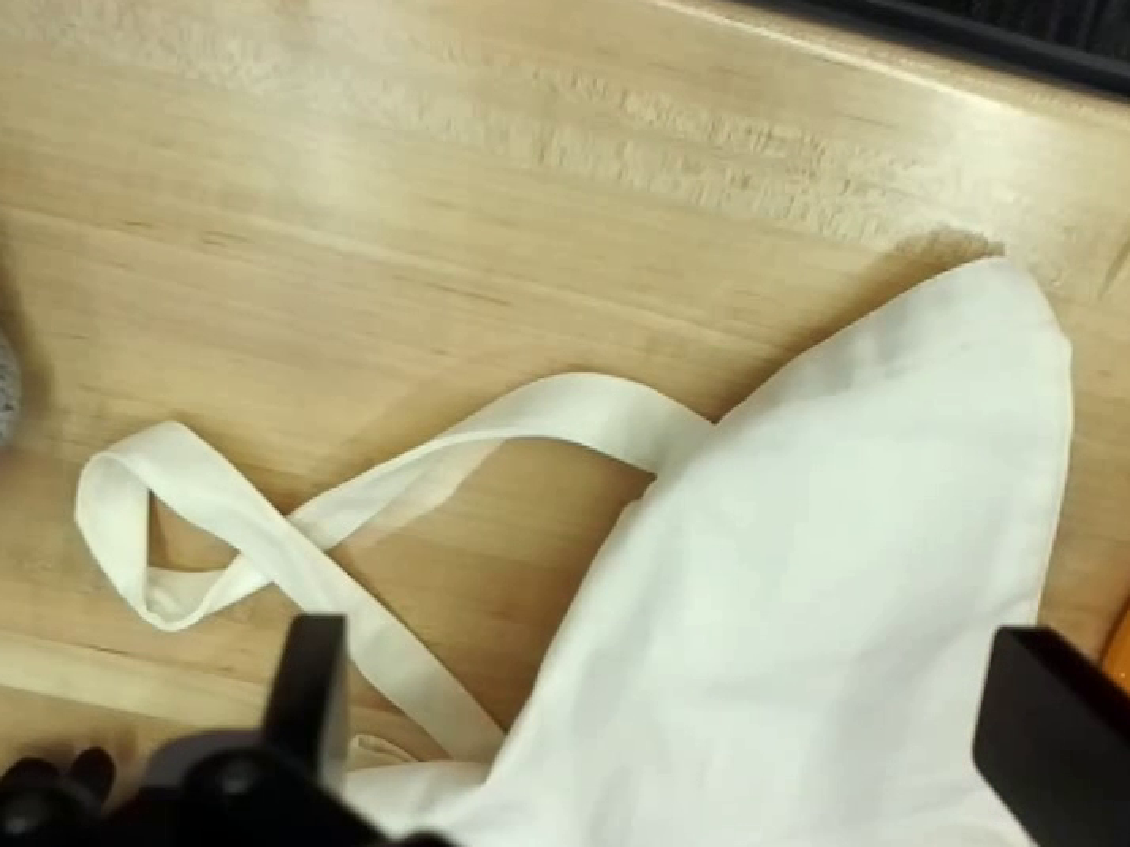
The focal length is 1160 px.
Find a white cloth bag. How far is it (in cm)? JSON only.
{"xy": [733, 786], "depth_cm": 39.5}
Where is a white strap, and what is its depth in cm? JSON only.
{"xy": [592, 410], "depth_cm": 35.8}
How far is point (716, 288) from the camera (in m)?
0.347
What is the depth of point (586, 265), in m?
0.345
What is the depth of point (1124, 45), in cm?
122.5
